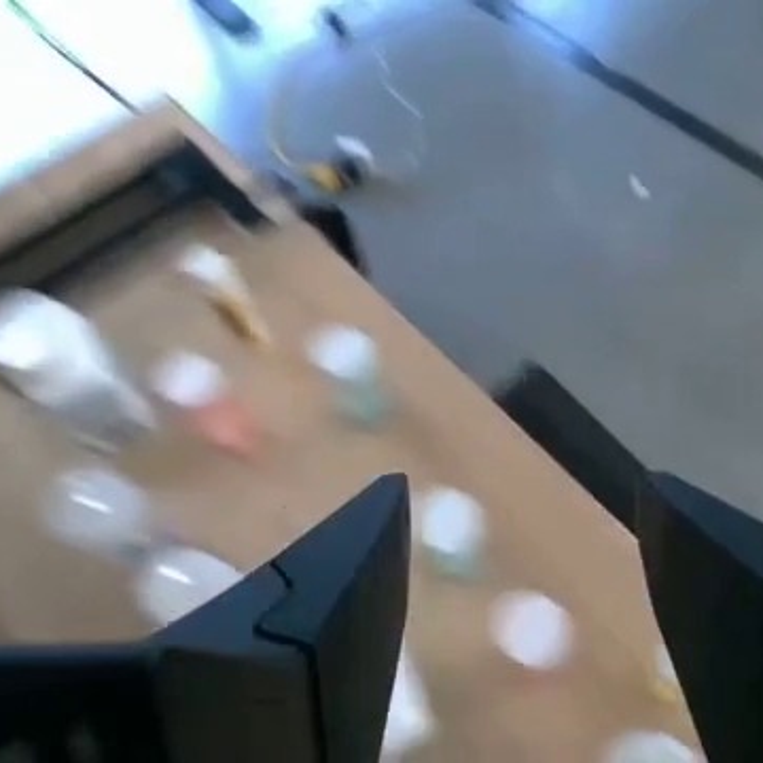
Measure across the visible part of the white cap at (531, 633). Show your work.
True size ≈ 2.6 cm
Edge pixels: (531, 592), (531, 666)
Size in the image = 666 - 592 = 74 px
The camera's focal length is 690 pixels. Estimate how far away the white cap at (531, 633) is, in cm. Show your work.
Depth = focal length · true size / size in the image = 690 · 2.6 / 74 = 24.2 cm
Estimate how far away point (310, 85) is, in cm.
199.1
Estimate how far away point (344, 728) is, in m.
0.069
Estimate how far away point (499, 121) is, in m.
1.889
